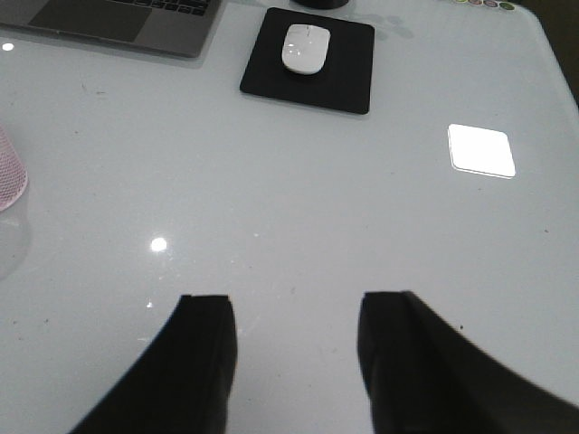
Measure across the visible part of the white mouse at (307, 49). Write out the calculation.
Real size ≈ 5.7 cm
Endpoints: (283, 44), (325, 53)
Size in the image = √((325 - 283)² + (53 - 44)²) = 43 px
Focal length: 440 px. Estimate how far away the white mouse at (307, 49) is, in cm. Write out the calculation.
Distance from the camera = focal length · real size / size in the image = 440 · 5.7 / 43 = 58.3 cm
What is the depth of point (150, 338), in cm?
35.9
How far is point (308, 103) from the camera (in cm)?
55.2
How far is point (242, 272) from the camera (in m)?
0.403
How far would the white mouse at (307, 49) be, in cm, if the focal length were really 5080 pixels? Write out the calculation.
Distance from the camera = focal length · real size / size in the image = 5080 · 5.7 / 43 = 673.4 cm
